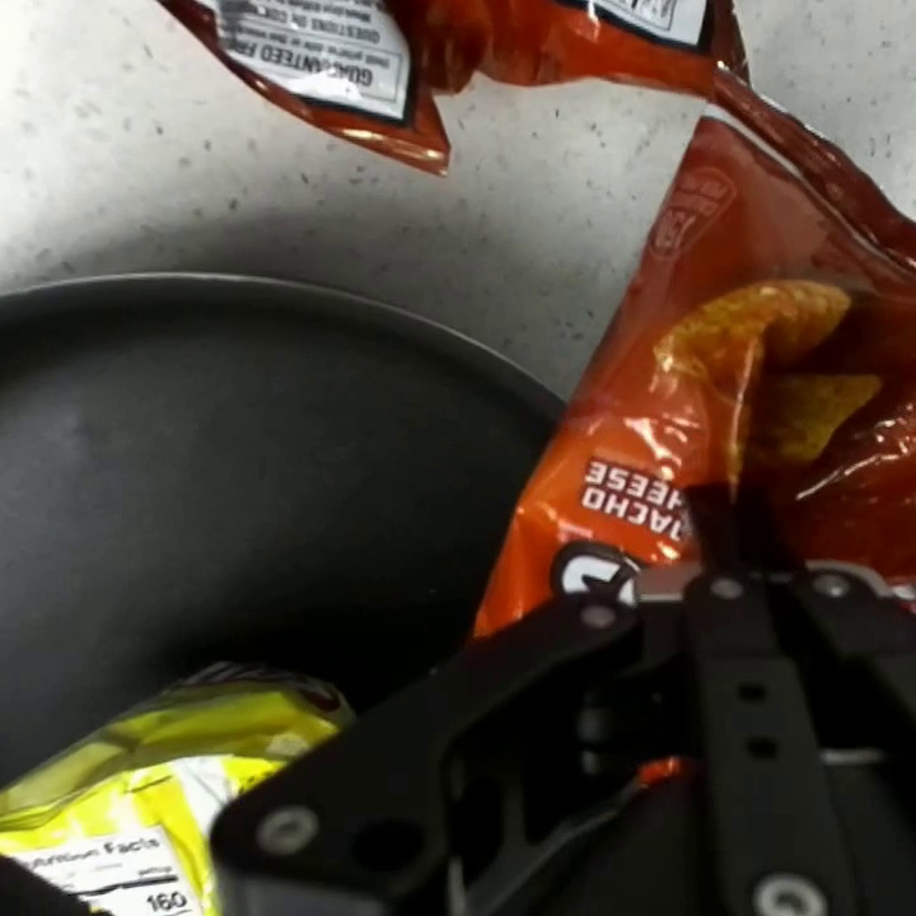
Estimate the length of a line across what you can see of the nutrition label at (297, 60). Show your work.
True span ≈ 3.7 cm
Edges: (234, 60), (410, 60)
Apparent span = 410 - 234 = 176 px
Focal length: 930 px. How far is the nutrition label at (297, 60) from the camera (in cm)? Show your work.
Distance from the camera = focal length × true span / apparent span = 930 × 3.7 / 176 = 19.6 cm
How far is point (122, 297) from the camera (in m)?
0.201
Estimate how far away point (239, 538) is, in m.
0.292
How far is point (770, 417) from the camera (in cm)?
16.3
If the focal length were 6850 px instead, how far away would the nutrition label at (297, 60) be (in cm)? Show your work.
Distance from the camera = focal length × true span / apparent span = 6850 × 3.7 / 176 = 144.0 cm
